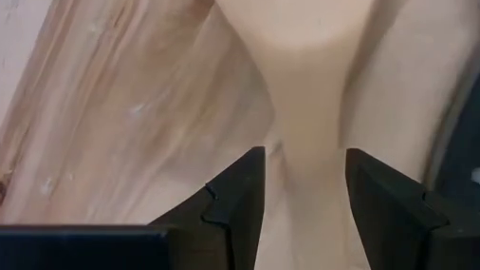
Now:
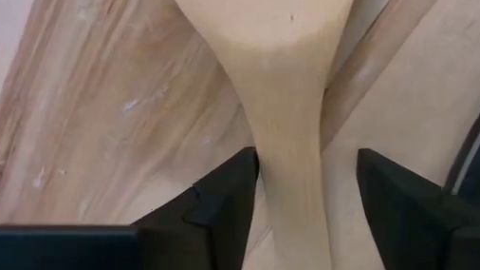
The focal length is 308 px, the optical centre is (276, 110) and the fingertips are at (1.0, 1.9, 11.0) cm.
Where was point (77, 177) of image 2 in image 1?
[85, 181]
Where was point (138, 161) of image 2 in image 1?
[144, 162]
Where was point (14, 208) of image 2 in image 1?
[20, 216]
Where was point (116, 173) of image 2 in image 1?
[122, 175]
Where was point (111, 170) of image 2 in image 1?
[118, 173]
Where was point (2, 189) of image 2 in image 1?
[8, 198]
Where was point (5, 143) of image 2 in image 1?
[13, 152]
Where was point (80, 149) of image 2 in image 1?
[88, 153]
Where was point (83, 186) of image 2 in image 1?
[87, 188]
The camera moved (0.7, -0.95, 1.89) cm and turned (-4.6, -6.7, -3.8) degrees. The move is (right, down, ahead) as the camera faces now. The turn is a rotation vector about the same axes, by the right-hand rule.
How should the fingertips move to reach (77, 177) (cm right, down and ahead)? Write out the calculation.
Match in image 1: (85, 181)
Lens distortion: small
Without the rotation = (85, 181) rotated by (4.6, 6.7, 3.8) degrees = (131, 141)
Shift in x = 131 − 77 = 54 px
Pixels from centre = 131 − 276 = -145 px
Depth = (focal length × move right − pixels from centre × move ahead) / shift = (308 × 0.7 − (-145) × 1.89) / 54 = (215.6 − (-274.05)) / 54 = 489.65 / 54 = 9.1 cm
Right of the camera = (x − centre x) × depth / focal length = (77 − 276) × 9.1 / 308 = -5.9 cm
Down from the camera = (y − centre y) × depth / focal length = (177 − 110) × 9.1 / 308 = 2.0 cm
From the fingertips = (right, down, depth) − fingertips = (-5.9, 2.0, 9.1) − (1.0, 1.9, 11.0) = (-6.9, 0.1, -1.9) cm
Between the fingers? no
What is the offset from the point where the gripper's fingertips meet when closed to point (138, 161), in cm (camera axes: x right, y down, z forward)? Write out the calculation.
Match in image 1: (144, 162)
Lens distortion: small
Without the rotation = (144, 162) rotated by (4.6, 6.7, 3.8) degrees = (184, 128)
Shift in x = 184 − 138 = 46 px
Pixels from centre = 184 − 276 = -92 px
Depth = (focal length × move right − pixels from centre × move ahead) / shift = (308 × 0.7 − (-92) × 1.89) / 46 = (215.6 − (-173.88)) / 46 = 389.48 / 46 = 8.5 cm
Right of the camera = (x − centre x) × depth / focal length = (138 − 276) × 8.5 / 308 = -3.8 cm
Down from the camera = (y − centre y) × depth / focal length = (161 − 110) × 8.5 / 308 = 1.4 cm
From the fingertips = (right, down, depth) − fingertips = (-3.8, 1.4, 8.5) − (1.0, 1.9, 11.0) = (-4.8, -0.5, -2.5) cm
Between the fingers? maybe
